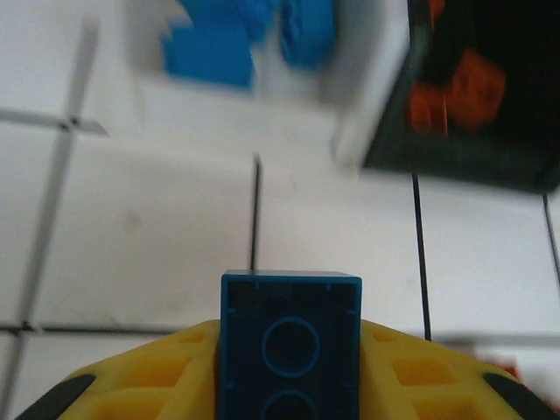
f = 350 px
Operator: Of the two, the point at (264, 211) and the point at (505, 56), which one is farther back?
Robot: point at (505, 56)
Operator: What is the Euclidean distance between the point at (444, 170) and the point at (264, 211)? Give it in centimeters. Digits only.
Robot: 9.8
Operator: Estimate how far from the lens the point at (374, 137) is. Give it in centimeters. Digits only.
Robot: 16.5
